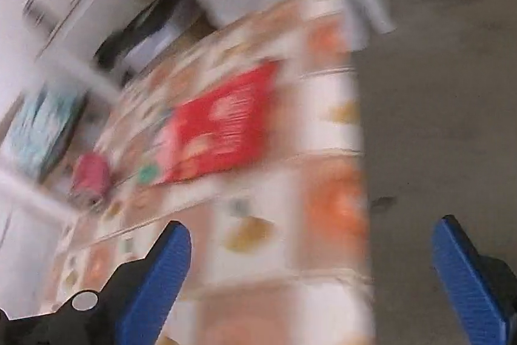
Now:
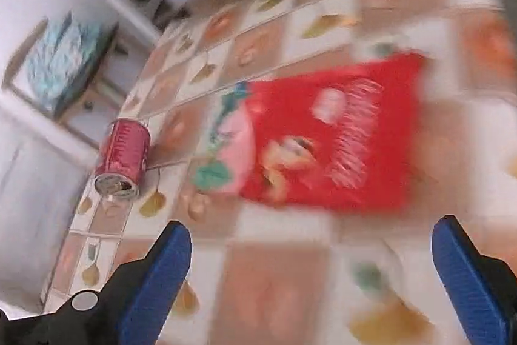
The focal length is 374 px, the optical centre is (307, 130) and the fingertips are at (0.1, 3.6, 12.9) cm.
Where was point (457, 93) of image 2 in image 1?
[300, 76]
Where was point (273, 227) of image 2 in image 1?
[186, 196]
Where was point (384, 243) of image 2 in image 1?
[248, 183]
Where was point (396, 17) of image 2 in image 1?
[271, 37]
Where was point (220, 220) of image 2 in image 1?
[154, 202]
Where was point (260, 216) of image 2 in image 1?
[179, 191]
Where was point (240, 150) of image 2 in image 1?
[167, 152]
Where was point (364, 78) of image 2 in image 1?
[246, 83]
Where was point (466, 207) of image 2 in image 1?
[295, 148]
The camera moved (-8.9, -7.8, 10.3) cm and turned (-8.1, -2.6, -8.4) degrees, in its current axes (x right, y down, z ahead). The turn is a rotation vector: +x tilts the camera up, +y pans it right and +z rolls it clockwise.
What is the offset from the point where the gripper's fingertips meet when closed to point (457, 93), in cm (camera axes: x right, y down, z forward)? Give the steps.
Same point in image 1: (300, 76)
Lens distortion: too large to triangulate
Estimated depth: about 25.4 cm
Right of the camera: about 10.9 cm
Down from the camera: about -2.7 cm
Offset = (right, down, depth) - fingertips = (10.9, -2.7, 25.4) - (0.1, 3.6, 12.9) = (10.8, -6.3, 12.5) cm
Would closing now pinch that exact spot? no
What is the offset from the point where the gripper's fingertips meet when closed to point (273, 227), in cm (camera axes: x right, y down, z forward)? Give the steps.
Same point in image 1: (186, 196)
Lens distortion: small
Corrected for the turn = (186, 196) rotated by (8.1, 2.6, 8.4) degrees = (201, 126)
Shift in y = 126 - 227 = -101 px
Pixels from centre = 126 - 130 = -4 px
Depth = (focal length * move down - pixels from centre * move ahead) / shift = (374 * (-7.8) - (-4) * 10.3) / (-101) = (-2917.2 - (-41.2)) / (-101) = -2876 / (-101) = 28.5 cm
Right of the camera: about -2.6 cm
Down from the camera: about 7.6 cm
Offset = (right, down, depth) - fingertips = (-2.6, 7.6, 28.5) - (0.1, 3.6, 12.9) = (-2.7, 4.0, 15.6) cm
Would closing now pinch that exact spot? no
